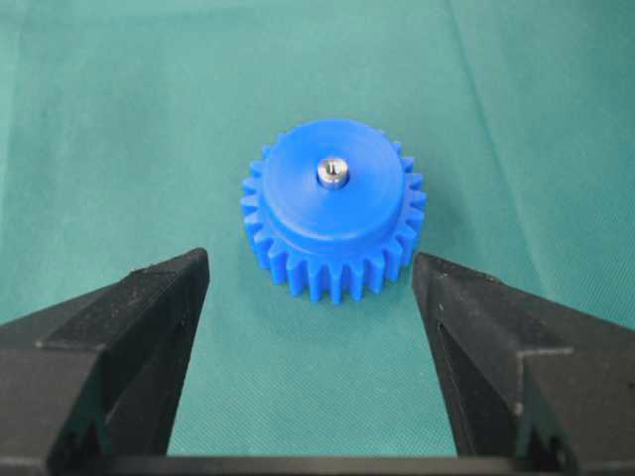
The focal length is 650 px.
> Estimate the medium gear near (333, 213)'s real width, not how big it looks in the image. Report lengths in centimeters. Tell me briefly.
The medium gear near (333, 213) has a width of 7.9 cm.
> Please work out how wide the shaft near (333, 172) is. Report lengths in centimeters. Tell me briefly.
Width-wise, the shaft near (333, 172) comes in at 1.3 cm.
> How far is the medium gear near (333, 213) from where the picture was taken in centimeters? Answer in a sentence.
The camera's distance to the medium gear near (333, 213) comes out to 25.7 cm.
